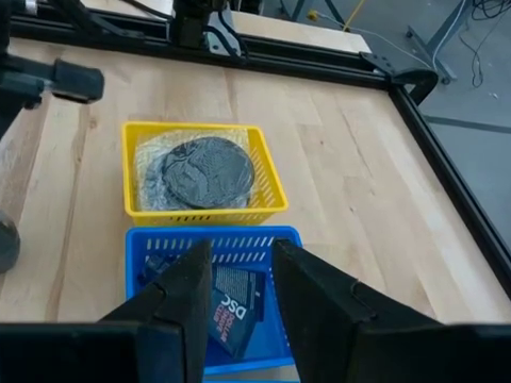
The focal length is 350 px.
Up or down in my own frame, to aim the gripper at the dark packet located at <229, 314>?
It's down in the gripper's frame.
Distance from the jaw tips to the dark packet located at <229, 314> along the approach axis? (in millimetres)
The dark packet located at <229, 314>: 127 mm.
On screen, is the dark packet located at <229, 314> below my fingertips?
Yes.
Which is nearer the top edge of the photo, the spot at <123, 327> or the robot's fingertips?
The robot's fingertips are closer to the top edge than the spot at <123, 327>.
